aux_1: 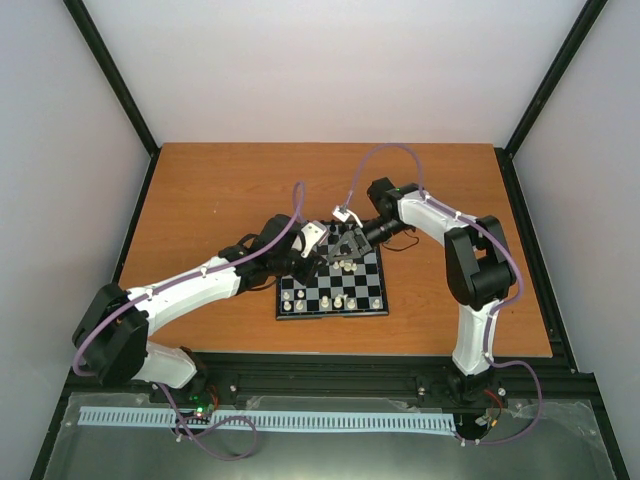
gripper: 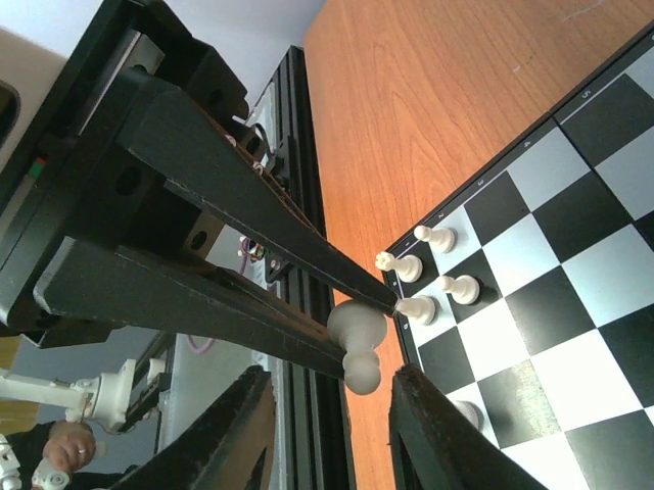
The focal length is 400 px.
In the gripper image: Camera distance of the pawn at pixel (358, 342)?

It's about 9.8 cm away.

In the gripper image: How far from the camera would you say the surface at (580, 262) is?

The depth is 17.3 cm.

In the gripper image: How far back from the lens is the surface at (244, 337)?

Estimated at 9.8 cm.

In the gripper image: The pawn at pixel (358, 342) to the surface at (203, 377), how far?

56.9 cm or so.

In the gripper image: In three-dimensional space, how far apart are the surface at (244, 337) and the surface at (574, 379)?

Looks like 14.2 cm.

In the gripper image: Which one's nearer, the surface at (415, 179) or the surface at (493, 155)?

Should be the surface at (493, 155).

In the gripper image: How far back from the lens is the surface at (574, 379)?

16.3 cm or so.

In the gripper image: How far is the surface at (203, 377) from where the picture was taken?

Depth: 60.3 cm.

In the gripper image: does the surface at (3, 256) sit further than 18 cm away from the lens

No.

